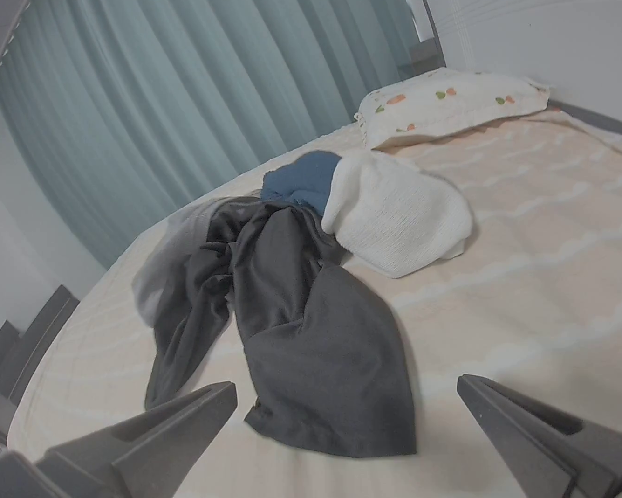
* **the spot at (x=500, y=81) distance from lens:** 0.366 m
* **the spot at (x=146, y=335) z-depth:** 0.366 m
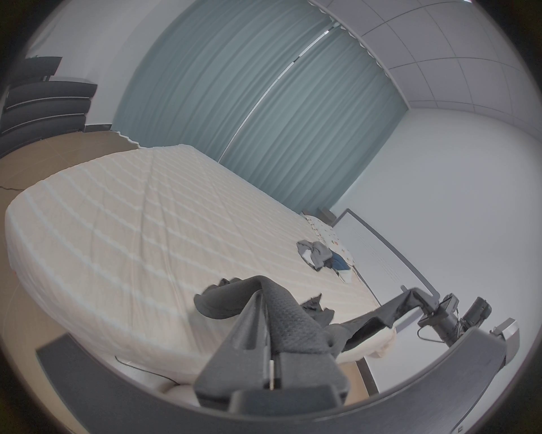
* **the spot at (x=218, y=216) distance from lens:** 0.621 m
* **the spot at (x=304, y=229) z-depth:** 1.369 m
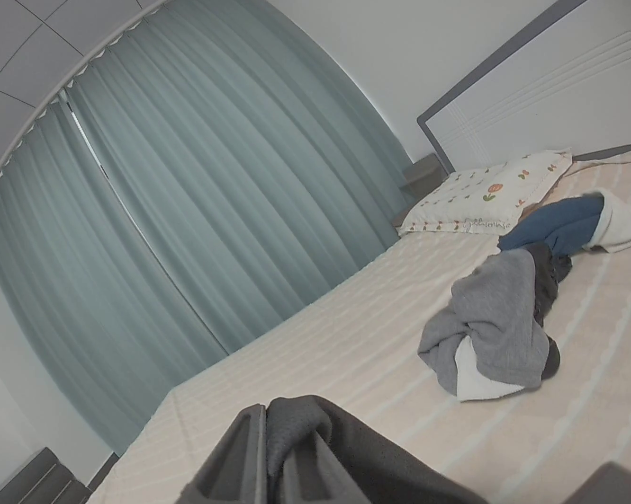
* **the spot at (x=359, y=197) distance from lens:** 1.542 m
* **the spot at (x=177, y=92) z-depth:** 1.316 m
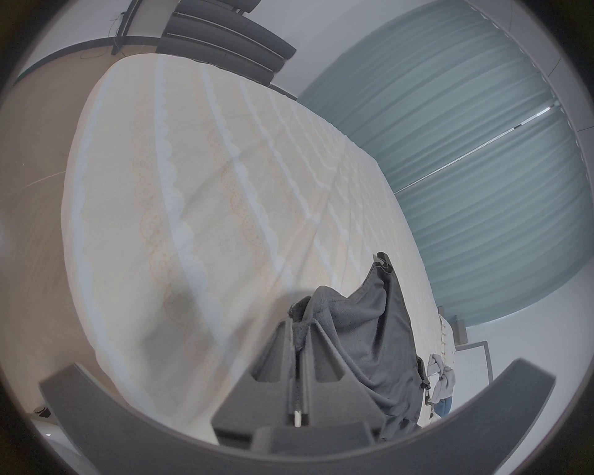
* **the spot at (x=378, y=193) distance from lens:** 0.621 m
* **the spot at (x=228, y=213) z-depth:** 0.134 m
